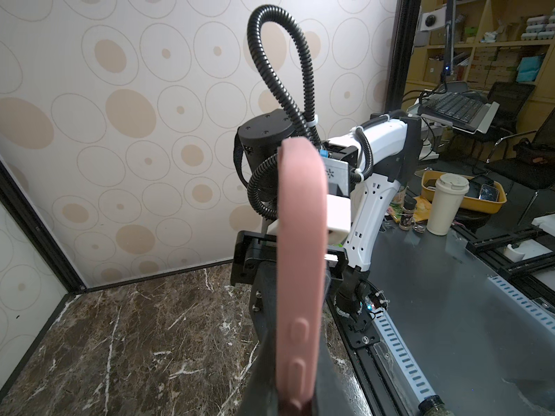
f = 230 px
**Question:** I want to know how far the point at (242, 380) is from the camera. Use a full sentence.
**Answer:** The picture puts the point at (242, 380) at a depth of 48.2 centimetres.

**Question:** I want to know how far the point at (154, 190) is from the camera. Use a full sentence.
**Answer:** The picture puts the point at (154, 190) at a depth of 68.8 centimetres.

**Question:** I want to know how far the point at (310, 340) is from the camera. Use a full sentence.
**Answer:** The picture puts the point at (310, 340) at a depth of 6.4 centimetres.

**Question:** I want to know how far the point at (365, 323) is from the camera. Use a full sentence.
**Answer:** The picture puts the point at (365, 323) at a depth of 54.2 centimetres.

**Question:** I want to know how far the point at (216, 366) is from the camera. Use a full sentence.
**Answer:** The picture puts the point at (216, 366) at a depth of 51.0 centimetres.

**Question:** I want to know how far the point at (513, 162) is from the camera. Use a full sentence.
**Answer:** The picture puts the point at (513, 162) at a depth of 196.7 centimetres.

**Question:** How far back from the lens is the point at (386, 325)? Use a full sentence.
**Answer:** From the viewpoint of this photo, the point at (386, 325) is 54.4 centimetres away.

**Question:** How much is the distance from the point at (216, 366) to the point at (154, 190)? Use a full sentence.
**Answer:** Measured point to point, the point at (216, 366) and the point at (154, 190) are 46.1 centimetres apart.

